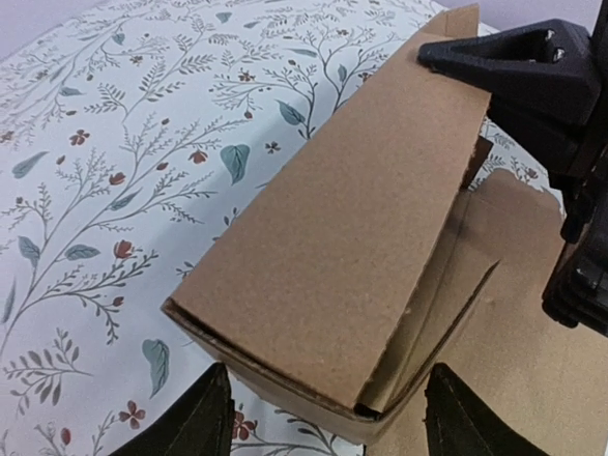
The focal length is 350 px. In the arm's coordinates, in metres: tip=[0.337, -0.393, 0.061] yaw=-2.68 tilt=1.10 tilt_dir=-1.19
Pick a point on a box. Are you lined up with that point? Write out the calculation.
Box: pixel (344, 264)
Spot straight below the gripper: (329, 384)
Gap right in the picture ~ -0.001 m
Gap up in the picture ~ 0.024 m
Picture right, in the arm's axes = (cos(yaw), sin(yaw)) = (cos(-2.68), sin(-2.68)) = (-0.895, -0.445)
Picture up, in the arm's axes = (-sin(yaw), cos(yaw)) = (0.445, -0.895)
Move = gap right * picture right + gap up * picture up = -0.001 * (-0.895, -0.445) + 0.024 * (0.445, -0.895) = (0.012, -0.021) m
New position = tip + move = (0.337, -0.393) + (0.012, -0.021) = (0.349, -0.414) m
Distance to move = sqrt(0.012**2 + (-0.021)**2) = 0.024 m
Lined up (within 0.02 m)? 0.024 >= 0.02, so no
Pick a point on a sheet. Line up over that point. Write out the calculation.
Sheet: pixel (150, 114)
Spot straight below the gripper: (329, 384)
Gap right in the picture ~ -0.125 m
Gap up in the picture ~ 0.180 m
Picture right, in the arm's axes = (cos(yaw), sin(yaw)) = (cos(-2.68), sin(-2.68)) = (-0.895, -0.445)
Picture up, in the arm's axes = (-sin(yaw), cos(yaw)) = (0.445, -0.895)
Move = gap right * picture right + gap up * picture up = -0.125 * (-0.895, -0.445) + 0.180 * (0.445, -0.895) = (0.192, -0.105) m
New position = tip + move = (0.337, -0.393) + (0.192, -0.105) = (0.529, -0.498) m
Distance to move = sqrt(0.192**2 + (-0.105)**2) = 0.219 m
Lined up already (within 0.02 m)? 0.219 >= 0.02, so no
